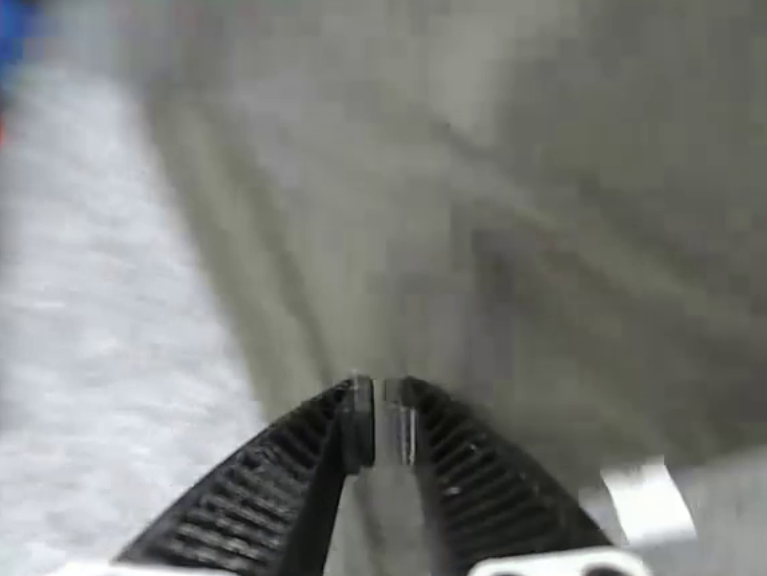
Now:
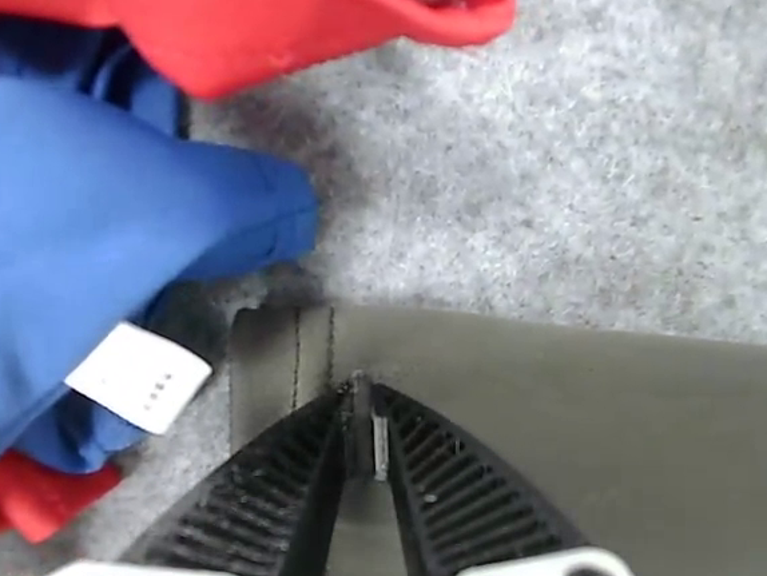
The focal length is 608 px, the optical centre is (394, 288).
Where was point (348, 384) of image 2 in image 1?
moved
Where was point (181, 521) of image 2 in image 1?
on the gripper
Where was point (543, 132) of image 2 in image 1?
out of view
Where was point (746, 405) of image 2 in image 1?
out of view
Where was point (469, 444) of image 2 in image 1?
on the gripper
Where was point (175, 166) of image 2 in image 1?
out of view
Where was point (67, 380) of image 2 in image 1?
out of view
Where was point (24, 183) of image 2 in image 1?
out of view
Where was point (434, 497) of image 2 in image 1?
moved
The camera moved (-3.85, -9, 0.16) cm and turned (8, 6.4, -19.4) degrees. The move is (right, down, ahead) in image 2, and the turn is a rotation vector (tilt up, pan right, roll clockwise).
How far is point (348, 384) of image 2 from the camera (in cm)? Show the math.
Same point in image 1: it moved, so can't triangulate
Depth by eye ≈ 12.2 cm
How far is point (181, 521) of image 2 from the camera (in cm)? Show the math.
Same point in image 1: it moves with the camera, so can't triangulate
Depth by eye ≈ 8.6 cm
